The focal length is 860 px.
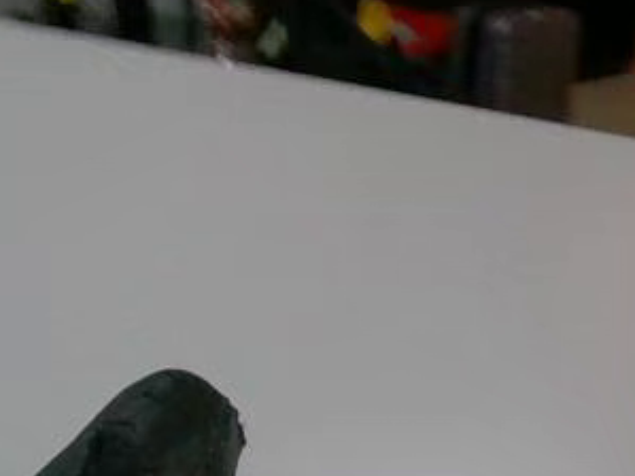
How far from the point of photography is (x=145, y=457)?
0.266 ft

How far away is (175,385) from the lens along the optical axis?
3.83 inches

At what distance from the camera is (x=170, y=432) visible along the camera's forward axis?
0.088 meters

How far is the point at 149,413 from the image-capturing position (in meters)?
0.089
